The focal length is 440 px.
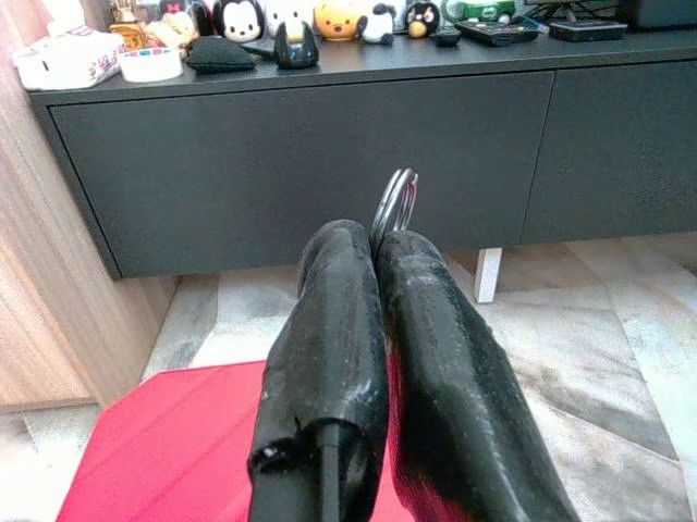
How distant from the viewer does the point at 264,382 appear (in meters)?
0.061

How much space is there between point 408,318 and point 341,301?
1.0cm

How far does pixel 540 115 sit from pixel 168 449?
27.77 inches

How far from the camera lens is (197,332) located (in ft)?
3.331

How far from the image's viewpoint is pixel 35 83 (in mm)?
633

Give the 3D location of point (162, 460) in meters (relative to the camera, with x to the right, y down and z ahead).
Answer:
(-0.119, 0.137, 0.285)

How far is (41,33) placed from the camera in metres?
0.689

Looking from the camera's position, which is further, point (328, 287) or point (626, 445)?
point (626, 445)

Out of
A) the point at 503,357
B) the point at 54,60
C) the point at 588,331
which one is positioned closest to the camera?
the point at 503,357

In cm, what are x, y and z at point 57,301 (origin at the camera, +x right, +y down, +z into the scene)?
(-43.6, 7.5, 66.1)

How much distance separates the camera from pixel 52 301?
653 mm

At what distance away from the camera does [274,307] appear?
106.9 cm

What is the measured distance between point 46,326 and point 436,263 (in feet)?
2.483

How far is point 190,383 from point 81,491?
0.094m

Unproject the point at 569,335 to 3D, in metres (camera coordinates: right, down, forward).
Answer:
(0.480, 0.179, 0.933)

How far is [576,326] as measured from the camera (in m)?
0.951

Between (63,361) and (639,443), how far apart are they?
0.963 metres

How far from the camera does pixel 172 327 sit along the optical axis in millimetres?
1031

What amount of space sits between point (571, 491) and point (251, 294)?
0.788m

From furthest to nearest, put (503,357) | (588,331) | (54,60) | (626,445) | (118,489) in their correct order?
(588,331) > (626,445) > (54,60) > (118,489) > (503,357)

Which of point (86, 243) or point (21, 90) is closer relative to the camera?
point (21, 90)

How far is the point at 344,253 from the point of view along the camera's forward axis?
0.243 feet

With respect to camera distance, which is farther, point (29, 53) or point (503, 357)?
point (29, 53)
